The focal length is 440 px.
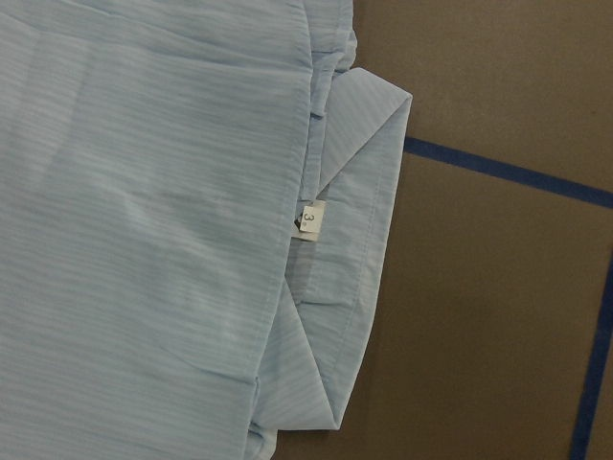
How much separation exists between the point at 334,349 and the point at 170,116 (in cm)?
17.0

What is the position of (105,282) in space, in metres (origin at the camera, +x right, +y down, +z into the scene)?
(-0.119, 0.031, 0.260)

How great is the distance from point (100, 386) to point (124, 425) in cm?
2.5

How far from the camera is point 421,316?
258mm

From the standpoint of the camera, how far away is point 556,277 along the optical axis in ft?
0.855

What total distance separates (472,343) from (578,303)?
0.067 metres

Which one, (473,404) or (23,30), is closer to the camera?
(473,404)

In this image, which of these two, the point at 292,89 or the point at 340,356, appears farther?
the point at 292,89

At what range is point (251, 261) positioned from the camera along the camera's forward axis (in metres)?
0.261

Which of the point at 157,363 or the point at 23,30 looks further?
the point at 23,30

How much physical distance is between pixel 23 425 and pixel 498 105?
0.336 m

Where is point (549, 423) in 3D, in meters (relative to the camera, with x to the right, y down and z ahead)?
(0.137, 0.110, 0.250)

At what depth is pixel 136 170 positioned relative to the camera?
0.873 feet

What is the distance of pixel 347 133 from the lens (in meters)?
0.265

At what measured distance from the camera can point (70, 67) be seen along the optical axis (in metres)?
0.272

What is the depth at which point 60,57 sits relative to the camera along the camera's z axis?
273 millimetres

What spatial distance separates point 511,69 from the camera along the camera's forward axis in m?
0.276

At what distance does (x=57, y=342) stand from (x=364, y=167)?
206mm

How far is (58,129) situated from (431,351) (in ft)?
0.848

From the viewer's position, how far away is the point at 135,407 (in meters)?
0.250

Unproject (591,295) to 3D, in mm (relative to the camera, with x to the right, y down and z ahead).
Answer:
(167, 39, 259)
